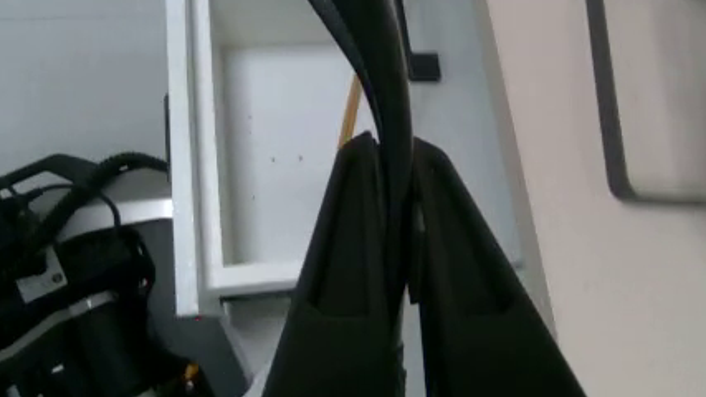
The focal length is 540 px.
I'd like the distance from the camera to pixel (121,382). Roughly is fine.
Depth: 28 inches.
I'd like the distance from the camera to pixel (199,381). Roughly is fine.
Depth: 31 inches.
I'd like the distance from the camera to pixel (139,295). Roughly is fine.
Depth: 30 inches.
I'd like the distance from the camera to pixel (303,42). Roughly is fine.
Depth: 26 inches.
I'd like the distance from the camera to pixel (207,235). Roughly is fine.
Depth: 19 inches.
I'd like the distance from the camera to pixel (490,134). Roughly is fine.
Depth: 11 inches.
